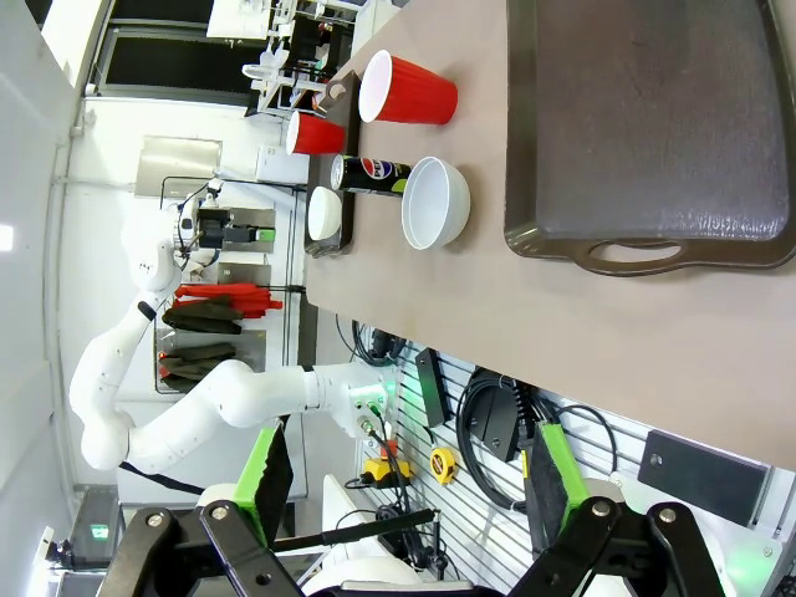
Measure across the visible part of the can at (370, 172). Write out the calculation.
Real size ~ 5.0 cm
Edge pixels: (368, 194), (372, 159)
Size in the image = sqrt((372 - 368)**2 + (194 - 159)**2) = 35 px
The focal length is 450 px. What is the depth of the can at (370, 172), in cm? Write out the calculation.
Depth = focal length * real size / size in the image = 450 * 5.0 / 35 = 64.3 cm
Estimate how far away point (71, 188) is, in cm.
301.2
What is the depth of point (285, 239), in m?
4.06
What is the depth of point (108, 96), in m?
3.02
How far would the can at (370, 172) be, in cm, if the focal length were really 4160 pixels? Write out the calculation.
Depth = focal length * real size / size in the image = 4160 * 5.0 / 35 = 594.3 cm
